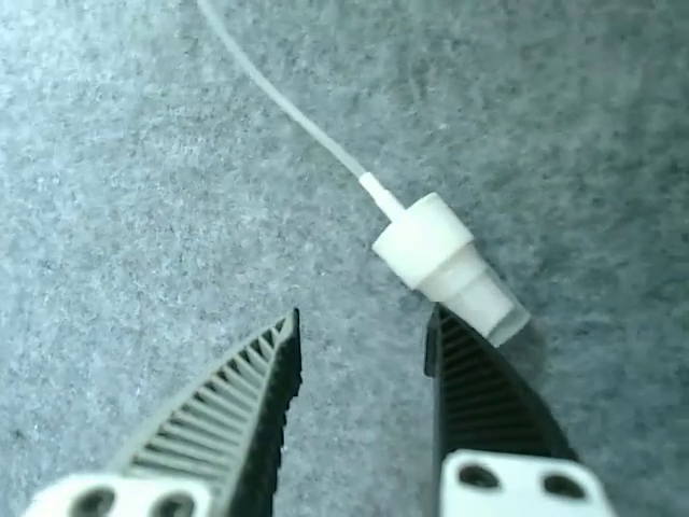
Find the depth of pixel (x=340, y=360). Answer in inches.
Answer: 6.2
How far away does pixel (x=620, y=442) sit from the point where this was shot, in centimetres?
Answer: 12.7
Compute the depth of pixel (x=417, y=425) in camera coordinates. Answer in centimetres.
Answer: 14.7
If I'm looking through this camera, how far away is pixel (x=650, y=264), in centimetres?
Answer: 12.4
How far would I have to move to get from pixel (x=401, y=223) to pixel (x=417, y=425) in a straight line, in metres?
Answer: 0.061
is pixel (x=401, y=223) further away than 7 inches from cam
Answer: no
